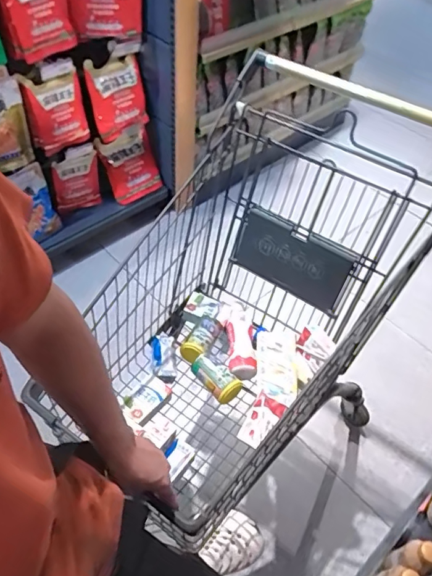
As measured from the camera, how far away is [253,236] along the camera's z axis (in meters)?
1.10

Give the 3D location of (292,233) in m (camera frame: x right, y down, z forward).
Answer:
(0.167, -0.120, 1.027)

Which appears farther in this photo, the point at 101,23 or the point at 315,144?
the point at 101,23

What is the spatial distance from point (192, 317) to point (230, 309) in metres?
0.10

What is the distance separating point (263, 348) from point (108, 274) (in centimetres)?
99.5

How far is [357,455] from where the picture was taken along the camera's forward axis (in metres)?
1.43

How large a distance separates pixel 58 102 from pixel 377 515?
1.56 m

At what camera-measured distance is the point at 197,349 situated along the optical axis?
3.553 ft

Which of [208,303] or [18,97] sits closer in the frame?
[208,303]

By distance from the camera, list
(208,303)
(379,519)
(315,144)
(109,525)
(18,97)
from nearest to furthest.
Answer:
(109,525)
(315,144)
(208,303)
(379,519)
(18,97)

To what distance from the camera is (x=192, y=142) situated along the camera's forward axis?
181.5cm

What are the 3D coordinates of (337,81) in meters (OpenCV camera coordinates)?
(0.241, -0.411, 0.935)

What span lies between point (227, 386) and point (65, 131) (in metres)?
1.03

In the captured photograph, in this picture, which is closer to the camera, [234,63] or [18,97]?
[18,97]

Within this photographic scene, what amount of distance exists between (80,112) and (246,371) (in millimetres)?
1061

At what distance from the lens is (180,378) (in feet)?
3.54

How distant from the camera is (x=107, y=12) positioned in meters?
1.46

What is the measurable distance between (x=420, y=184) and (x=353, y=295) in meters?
0.26

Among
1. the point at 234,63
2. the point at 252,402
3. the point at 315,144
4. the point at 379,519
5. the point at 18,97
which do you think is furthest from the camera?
the point at 234,63

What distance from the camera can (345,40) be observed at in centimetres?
206.3

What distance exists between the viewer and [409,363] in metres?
1.74

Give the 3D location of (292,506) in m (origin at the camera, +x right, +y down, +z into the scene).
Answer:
(0.216, 0.621, 1.327)

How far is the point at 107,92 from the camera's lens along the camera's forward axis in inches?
63.62
